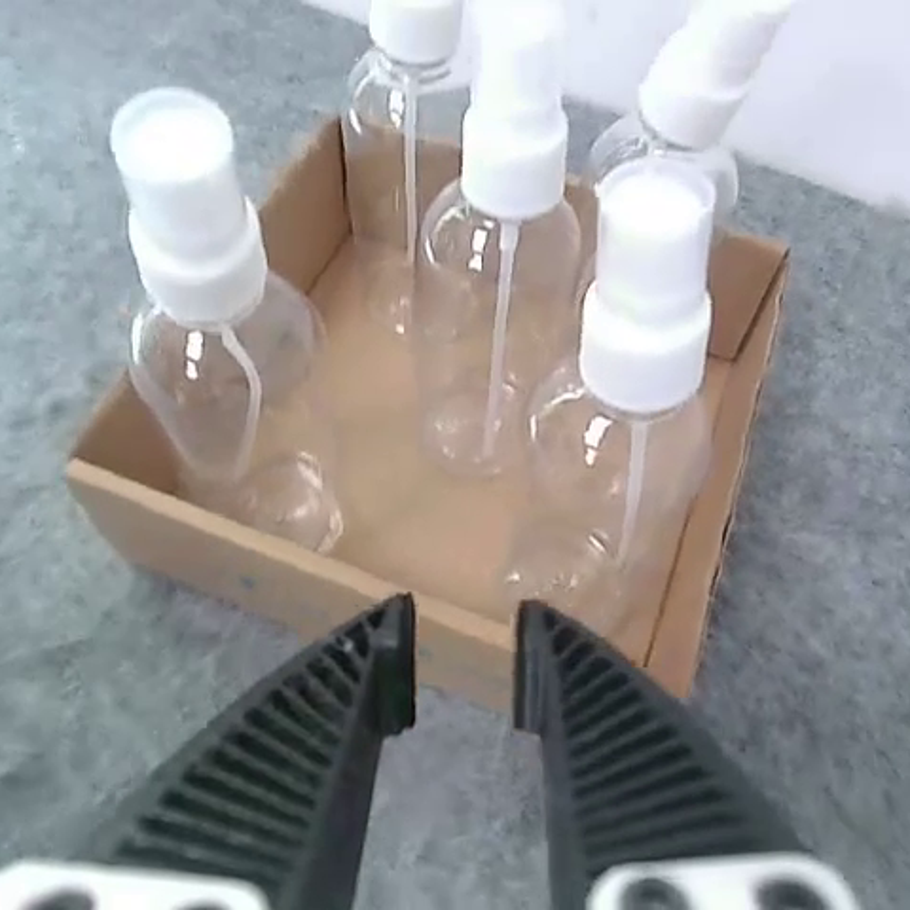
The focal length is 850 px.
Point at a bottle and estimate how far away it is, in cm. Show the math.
Position in the image: (224, 336)
Endpoints: (132, 332), (313, 311)
Span in the image = √((313 - 132)² + (332 - 311)²) = 182 px
Physical span ≈ 3.7 cm
Distance = focal length · physical span / span in the image = 850 · 3.7 / 182 = 17.3 cm
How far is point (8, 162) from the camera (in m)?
0.34
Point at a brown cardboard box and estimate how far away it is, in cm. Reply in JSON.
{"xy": [427, 535], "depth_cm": 26.5}
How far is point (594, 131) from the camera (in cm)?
38.1
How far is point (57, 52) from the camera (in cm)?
37.9
